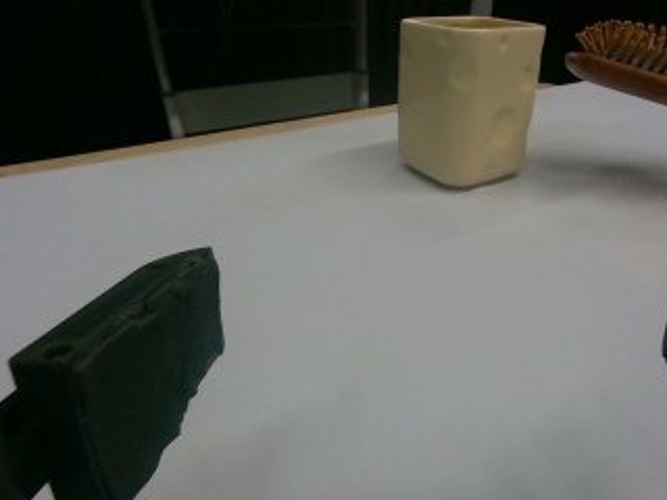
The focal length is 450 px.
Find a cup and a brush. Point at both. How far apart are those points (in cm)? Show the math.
Cup: at (470, 55), depth ≈ 28.8 cm
Brush: at (653, 63), depth ≈ 32.6 cm
Gap in the image plane ≈ 14.0 cm
Depth gap = 32.6 - 28.8 = 3.8 cm
Total distance = sqrt(gap in the image plane^2 + depth gap^2) = sqrt(14.0^2 + 3.8^2) = 14.5 cm
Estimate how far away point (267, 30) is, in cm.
166.7
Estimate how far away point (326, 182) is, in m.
0.355
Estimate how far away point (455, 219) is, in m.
0.304
